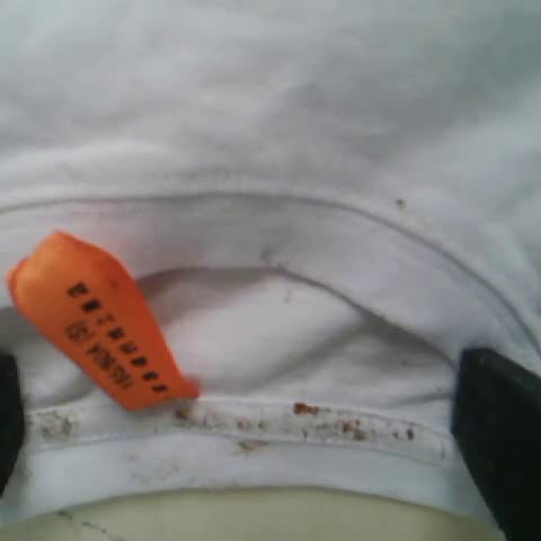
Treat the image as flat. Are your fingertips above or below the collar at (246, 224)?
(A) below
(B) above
A
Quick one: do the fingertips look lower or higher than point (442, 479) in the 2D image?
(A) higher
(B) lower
A
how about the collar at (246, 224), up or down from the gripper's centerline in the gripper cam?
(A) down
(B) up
B
